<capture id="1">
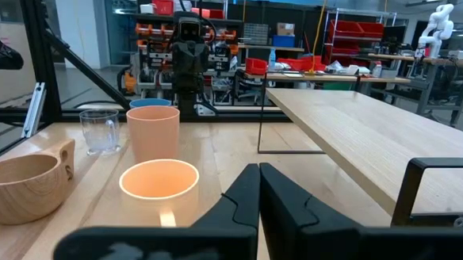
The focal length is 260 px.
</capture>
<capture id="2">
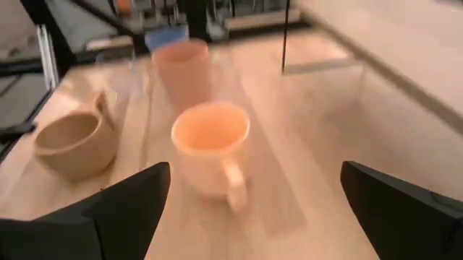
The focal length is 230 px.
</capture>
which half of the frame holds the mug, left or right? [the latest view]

left

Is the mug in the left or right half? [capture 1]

left

